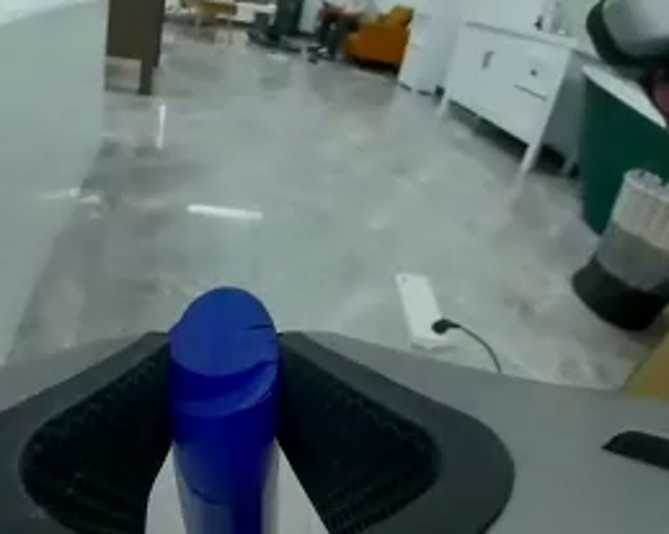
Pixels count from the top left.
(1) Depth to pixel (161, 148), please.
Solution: 53.3in
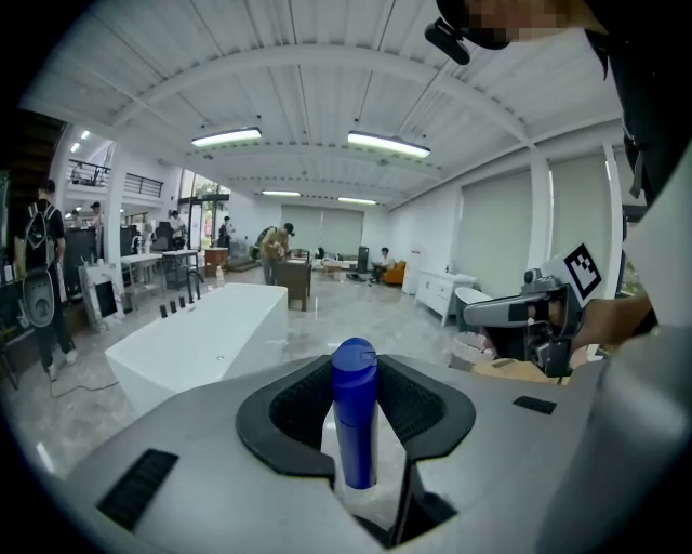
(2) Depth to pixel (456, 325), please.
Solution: 89.5in
